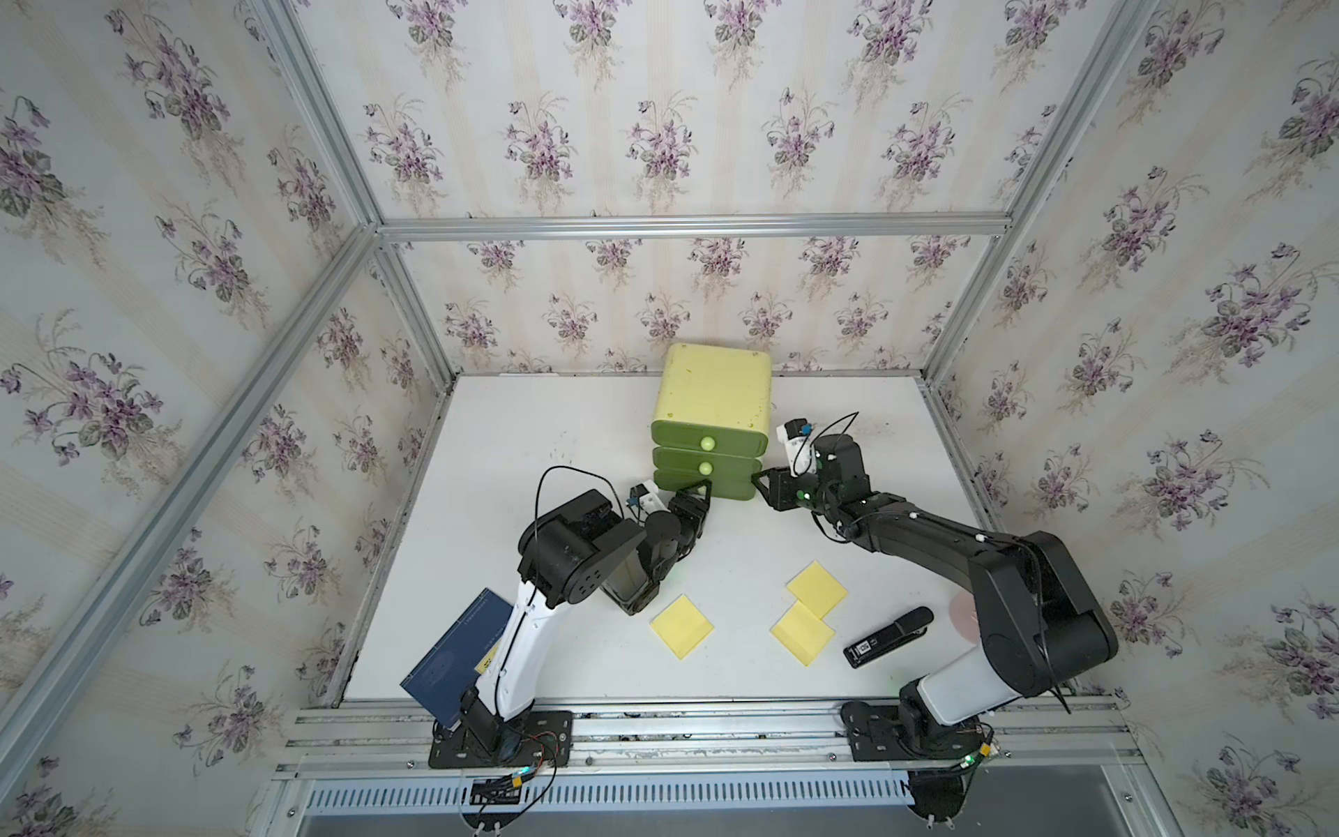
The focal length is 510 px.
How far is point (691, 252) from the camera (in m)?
1.040
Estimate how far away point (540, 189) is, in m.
0.934
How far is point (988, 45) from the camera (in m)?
0.782
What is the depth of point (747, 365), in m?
0.933
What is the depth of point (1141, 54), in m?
0.737
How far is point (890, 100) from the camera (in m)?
0.837
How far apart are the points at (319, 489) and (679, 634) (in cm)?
63.6
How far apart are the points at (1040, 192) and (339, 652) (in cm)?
145.7
